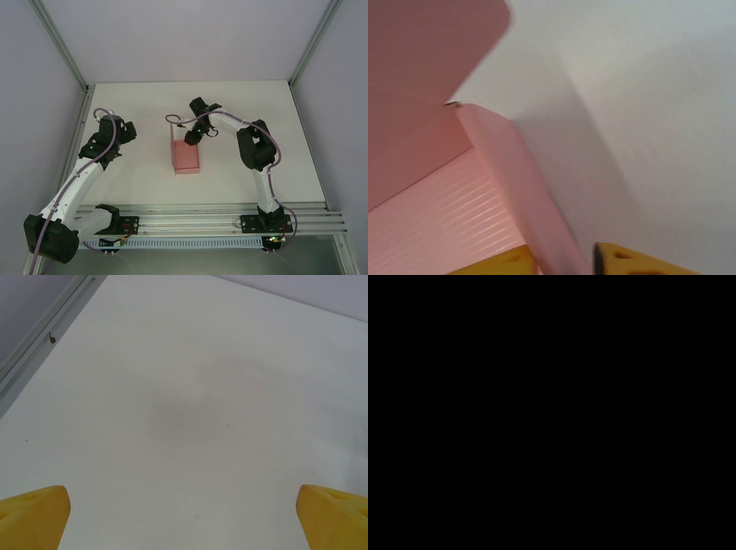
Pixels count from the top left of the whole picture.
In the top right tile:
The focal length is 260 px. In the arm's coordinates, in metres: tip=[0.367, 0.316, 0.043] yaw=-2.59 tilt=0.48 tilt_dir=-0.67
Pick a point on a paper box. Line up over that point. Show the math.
Paper box: at (433, 219)
Where the gripper would land: (570, 257)
Error right in the picture ≈ -0.092 m
Error up in the picture ≈ -0.001 m
Picture right, in the arm's axes = (cos(yaw), sin(yaw)) = (cos(-2.59), sin(-2.59)) = (-0.852, -0.524)
Picture up, in the arm's axes = (-sin(yaw), cos(yaw)) = (0.524, -0.852)
Move = error right · picture right + error up · picture up = -0.092 · (-0.852, -0.524) + (-0.001) · (0.524, -0.852) = (0.078, 0.049) m
Target = tip + move = (0.367, 0.316) + (0.078, 0.049) = (0.445, 0.365) m
Length of the move = √(0.078² + 0.049²) = 0.092 m
Lined up before the move (within 0.02 m)? 0.092 ≥ 0.02, so no
